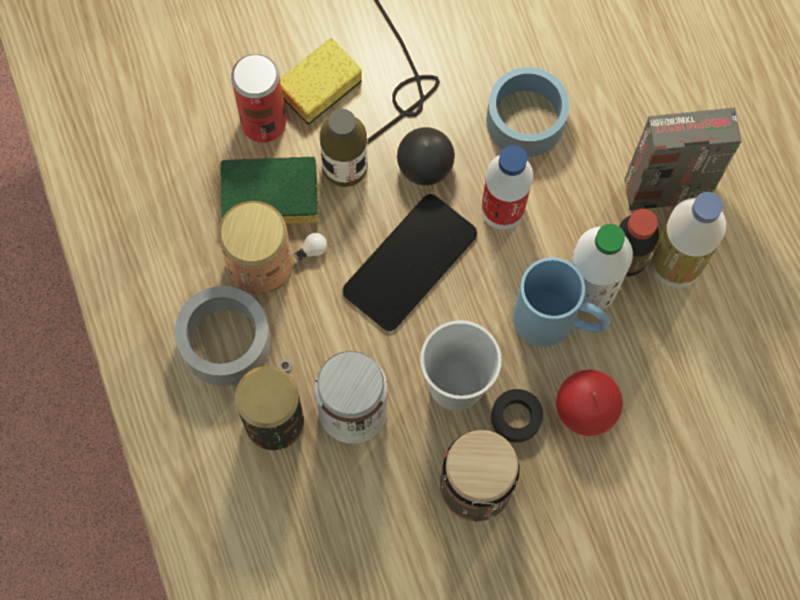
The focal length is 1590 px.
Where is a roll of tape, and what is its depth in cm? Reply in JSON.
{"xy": [532, 84], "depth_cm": 186.1}
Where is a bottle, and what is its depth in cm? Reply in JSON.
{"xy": [507, 188], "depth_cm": 171.6}
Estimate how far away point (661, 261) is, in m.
1.77
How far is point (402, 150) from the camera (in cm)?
179.9
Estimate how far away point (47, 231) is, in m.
2.55
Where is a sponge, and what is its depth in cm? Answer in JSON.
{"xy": [320, 80], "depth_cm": 184.4}
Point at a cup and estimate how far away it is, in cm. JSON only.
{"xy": [460, 364], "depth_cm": 177.7}
